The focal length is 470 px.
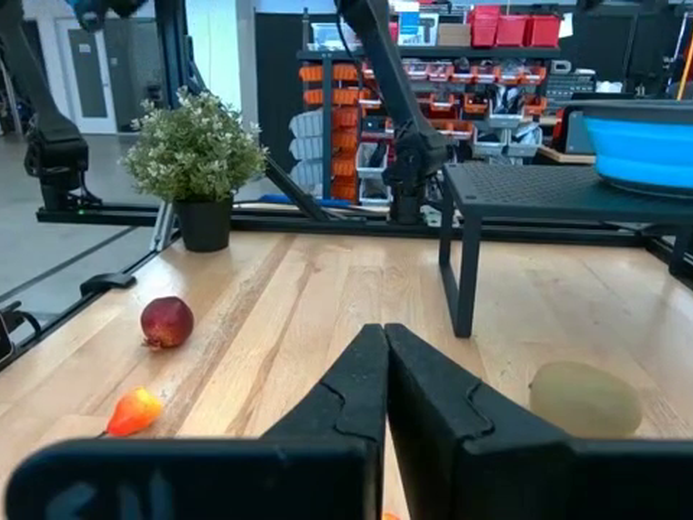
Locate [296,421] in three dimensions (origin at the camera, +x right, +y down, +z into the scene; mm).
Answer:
(-7, 22, 62)

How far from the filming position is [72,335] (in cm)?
45.1

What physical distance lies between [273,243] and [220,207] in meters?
0.109

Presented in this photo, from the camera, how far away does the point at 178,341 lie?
0.428 meters

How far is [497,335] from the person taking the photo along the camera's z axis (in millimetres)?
468

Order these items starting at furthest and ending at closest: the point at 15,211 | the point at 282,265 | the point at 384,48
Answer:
the point at 15,211 > the point at 384,48 > the point at 282,265

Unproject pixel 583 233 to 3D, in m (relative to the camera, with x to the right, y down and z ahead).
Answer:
(0.377, -0.043, 0.748)

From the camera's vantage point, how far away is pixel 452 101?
2.315 metres

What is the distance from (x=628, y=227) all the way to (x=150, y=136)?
0.725 metres

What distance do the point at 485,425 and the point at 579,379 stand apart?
0.310 meters

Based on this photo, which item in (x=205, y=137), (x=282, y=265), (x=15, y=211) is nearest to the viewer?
(x=205, y=137)

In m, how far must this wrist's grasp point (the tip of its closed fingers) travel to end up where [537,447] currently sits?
0.070

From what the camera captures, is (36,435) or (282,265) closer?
(36,435)

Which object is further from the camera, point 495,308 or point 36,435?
point 495,308

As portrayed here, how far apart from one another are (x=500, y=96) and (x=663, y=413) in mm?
2157

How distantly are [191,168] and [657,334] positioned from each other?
0.555 meters

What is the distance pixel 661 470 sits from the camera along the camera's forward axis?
0.035 meters

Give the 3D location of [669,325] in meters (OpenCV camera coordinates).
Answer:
(0.339, 0.069, 0.495)

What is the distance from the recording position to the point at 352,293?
55.3cm

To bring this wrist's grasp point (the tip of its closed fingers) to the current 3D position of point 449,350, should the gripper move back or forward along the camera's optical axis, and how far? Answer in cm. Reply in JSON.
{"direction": "forward", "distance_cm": 33.1}

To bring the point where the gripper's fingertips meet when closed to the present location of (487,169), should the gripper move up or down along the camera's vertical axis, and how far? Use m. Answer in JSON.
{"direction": "up", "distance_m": 0.128}

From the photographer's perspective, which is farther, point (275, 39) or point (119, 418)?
point (275, 39)

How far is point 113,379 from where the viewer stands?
385mm

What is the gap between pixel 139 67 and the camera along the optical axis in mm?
4444

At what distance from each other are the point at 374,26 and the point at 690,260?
539mm

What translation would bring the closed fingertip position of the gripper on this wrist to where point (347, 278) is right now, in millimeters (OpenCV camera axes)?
(-8, 4, 490)

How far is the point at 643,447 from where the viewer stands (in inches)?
1.37
